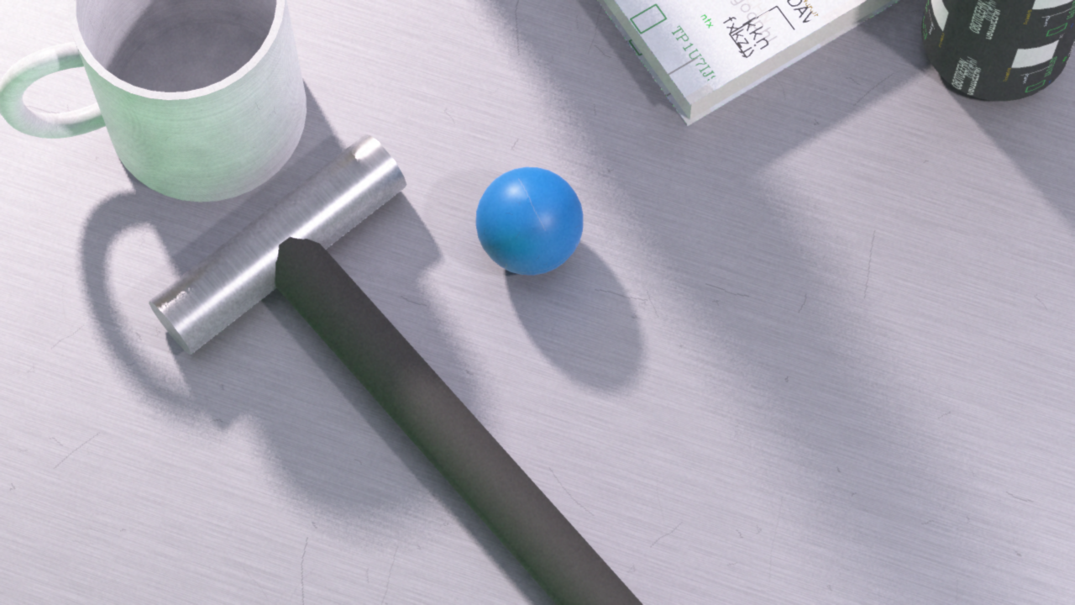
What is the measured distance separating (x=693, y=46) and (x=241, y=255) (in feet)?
0.663

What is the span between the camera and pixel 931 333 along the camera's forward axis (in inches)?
43.44

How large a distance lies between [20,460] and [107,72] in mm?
161

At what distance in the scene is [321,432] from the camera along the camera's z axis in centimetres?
109.0

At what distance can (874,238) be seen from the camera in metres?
1.118

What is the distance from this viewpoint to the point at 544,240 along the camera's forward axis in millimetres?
1079

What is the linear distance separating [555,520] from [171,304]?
0.567 feet

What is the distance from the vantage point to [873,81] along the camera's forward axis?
114.3 cm

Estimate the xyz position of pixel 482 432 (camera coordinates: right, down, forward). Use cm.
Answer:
(-2.1, 5.0, 106.7)

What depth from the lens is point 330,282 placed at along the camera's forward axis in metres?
1.085

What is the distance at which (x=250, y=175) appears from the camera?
111.4 cm

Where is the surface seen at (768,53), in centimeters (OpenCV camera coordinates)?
(9.3, -10.1, 112.4)

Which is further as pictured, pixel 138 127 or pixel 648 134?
pixel 648 134

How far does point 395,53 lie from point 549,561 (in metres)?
0.234

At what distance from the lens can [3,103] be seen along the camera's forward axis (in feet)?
3.510

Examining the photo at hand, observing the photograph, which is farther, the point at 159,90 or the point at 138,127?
the point at 159,90
